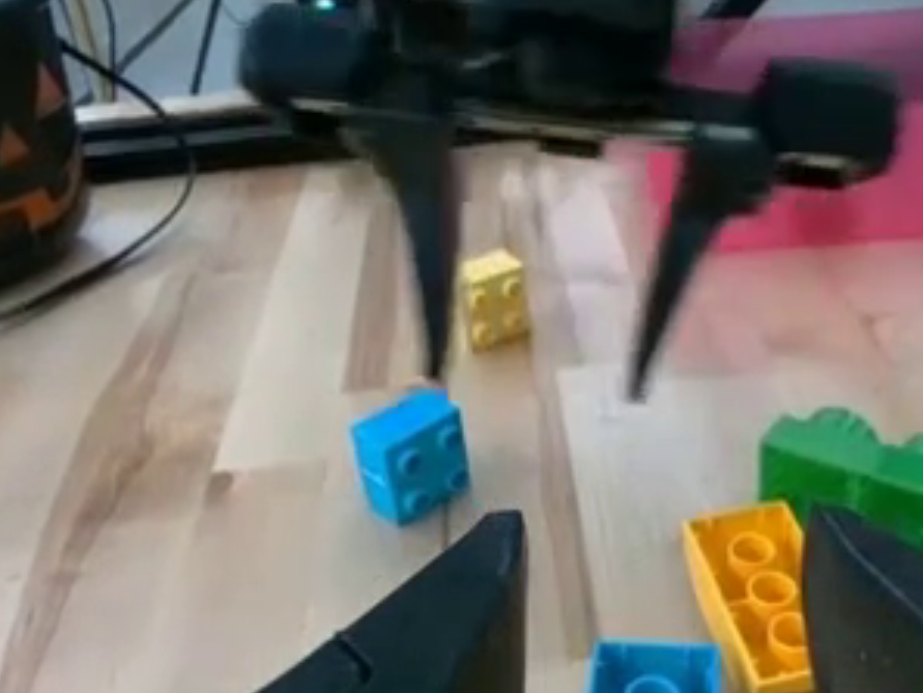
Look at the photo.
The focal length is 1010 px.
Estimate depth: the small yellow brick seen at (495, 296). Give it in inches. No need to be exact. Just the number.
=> 17
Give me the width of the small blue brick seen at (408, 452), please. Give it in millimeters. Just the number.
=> 36
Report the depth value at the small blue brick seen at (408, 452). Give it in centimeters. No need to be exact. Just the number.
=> 33
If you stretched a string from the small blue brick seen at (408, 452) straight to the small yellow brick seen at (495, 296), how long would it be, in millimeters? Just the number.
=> 114
